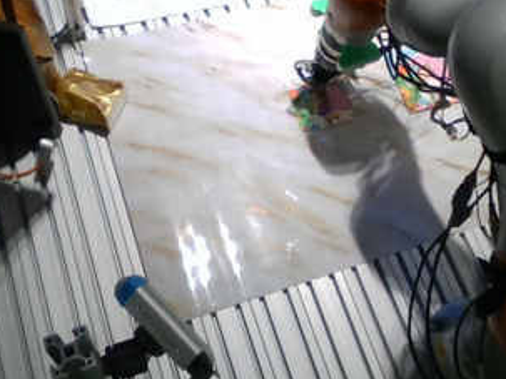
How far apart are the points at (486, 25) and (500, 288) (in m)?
0.35
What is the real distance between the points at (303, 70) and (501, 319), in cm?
64.9
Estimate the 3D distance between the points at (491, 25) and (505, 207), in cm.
25.6
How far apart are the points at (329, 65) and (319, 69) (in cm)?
4.1
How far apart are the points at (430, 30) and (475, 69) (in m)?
0.17
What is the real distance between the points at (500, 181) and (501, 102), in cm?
15.3
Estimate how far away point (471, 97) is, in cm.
84.4
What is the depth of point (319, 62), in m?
1.42
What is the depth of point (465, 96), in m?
0.85
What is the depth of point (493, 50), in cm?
80.2
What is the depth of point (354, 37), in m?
1.27
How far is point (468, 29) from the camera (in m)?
0.83
